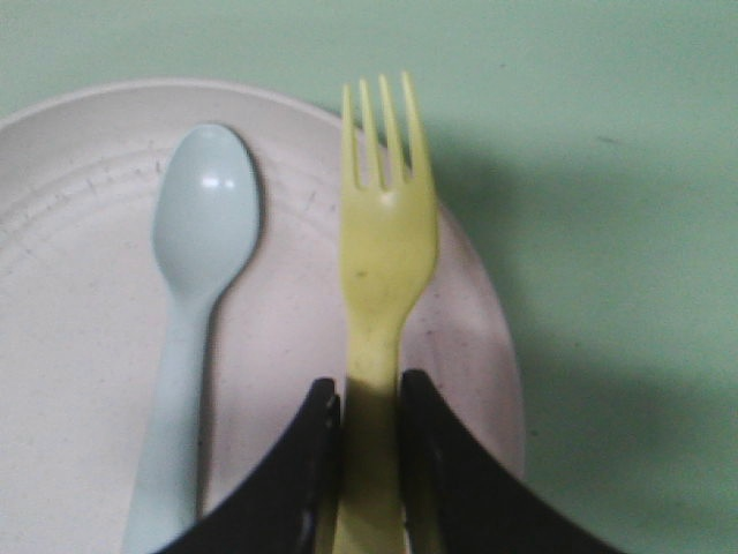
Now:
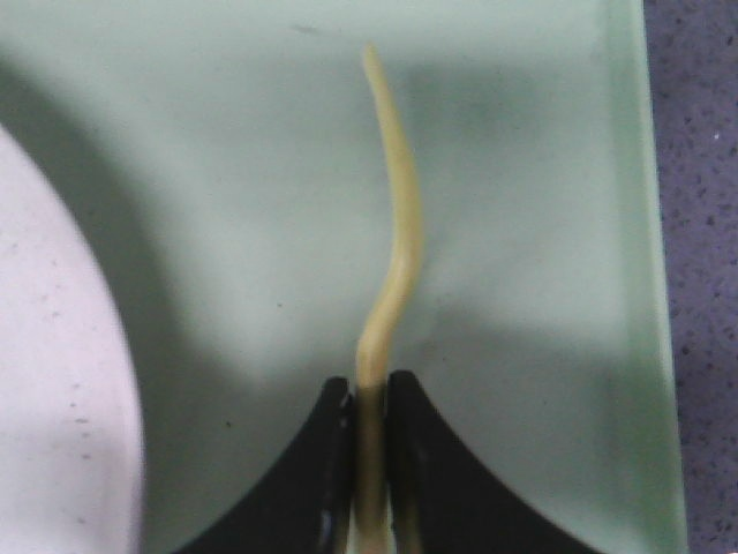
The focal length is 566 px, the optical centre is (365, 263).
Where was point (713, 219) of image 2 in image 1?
out of view
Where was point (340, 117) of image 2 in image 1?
[632, 201]
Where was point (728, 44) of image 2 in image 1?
out of view
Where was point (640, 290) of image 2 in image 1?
out of view
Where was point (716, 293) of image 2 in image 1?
out of view
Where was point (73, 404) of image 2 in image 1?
hidden
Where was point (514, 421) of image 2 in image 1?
out of view
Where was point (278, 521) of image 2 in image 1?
on the gripper
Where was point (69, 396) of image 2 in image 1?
hidden
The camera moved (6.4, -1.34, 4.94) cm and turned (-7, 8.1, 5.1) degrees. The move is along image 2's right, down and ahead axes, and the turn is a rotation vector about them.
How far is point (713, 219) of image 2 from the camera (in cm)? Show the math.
In image 1: out of view, so can't triangulate
Depth by eye ≈ 15.6 cm
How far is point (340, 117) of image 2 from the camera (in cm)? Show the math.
In image 1: (632, 201)
Lens distortion: small
With the camera's turn undone = (632, 201) rotated by (7, -8.1, -5.1) degrees = (535, 115)
Disparity in x = 535 - 340 = 195 px
Pixels from centre = 535 - 365 = 170 px
Depth = (focal length · move right - pixels from centre · move ahead) / disparity = (566 · 6.4 - 170 · 4.94) / 195 = (3622.4 - 839.8) / 195 = 2782.6 / 195 = 14.3 cm
